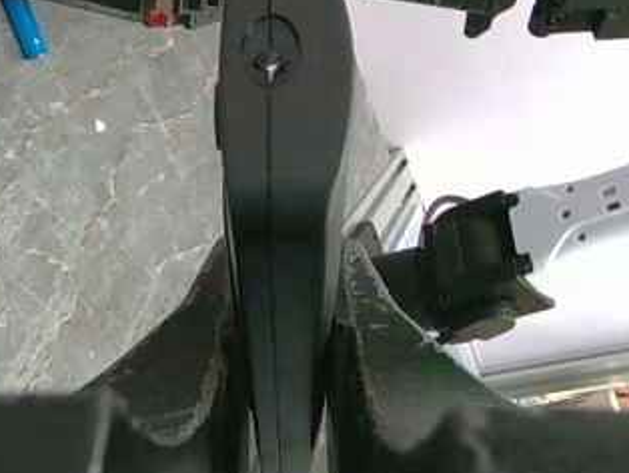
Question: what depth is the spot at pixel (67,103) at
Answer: Its depth is about 35.8 centimetres.

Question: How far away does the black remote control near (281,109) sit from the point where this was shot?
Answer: It's roughly 7.5 centimetres from the lens.

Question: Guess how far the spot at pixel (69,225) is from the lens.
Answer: Maybe 34.1 centimetres.

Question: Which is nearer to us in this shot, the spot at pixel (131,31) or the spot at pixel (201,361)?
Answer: the spot at pixel (201,361)

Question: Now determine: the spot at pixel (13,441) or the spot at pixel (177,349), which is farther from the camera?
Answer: The spot at pixel (177,349) is deeper.

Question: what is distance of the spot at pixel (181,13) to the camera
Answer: 28.6 centimetres or so.

